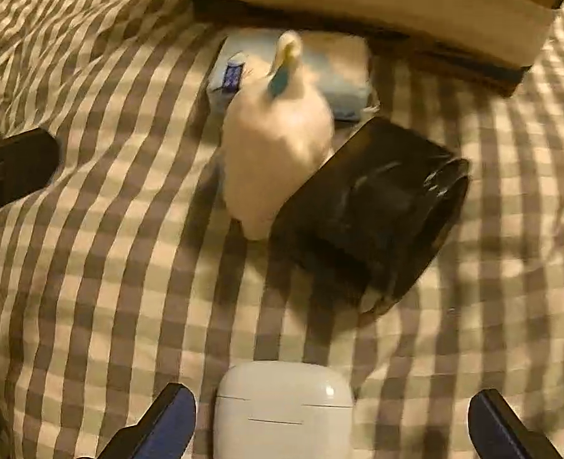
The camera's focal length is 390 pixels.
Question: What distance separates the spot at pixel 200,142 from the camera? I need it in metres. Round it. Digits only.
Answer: 0.18

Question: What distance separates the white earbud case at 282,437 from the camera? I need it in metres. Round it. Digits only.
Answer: 0.11

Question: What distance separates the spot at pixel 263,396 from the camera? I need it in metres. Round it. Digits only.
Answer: 0.12

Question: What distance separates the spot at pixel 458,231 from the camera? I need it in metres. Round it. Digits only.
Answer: 0.15

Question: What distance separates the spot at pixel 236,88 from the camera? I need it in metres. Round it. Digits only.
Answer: 0.17

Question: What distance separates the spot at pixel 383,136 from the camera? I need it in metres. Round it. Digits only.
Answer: 0.15

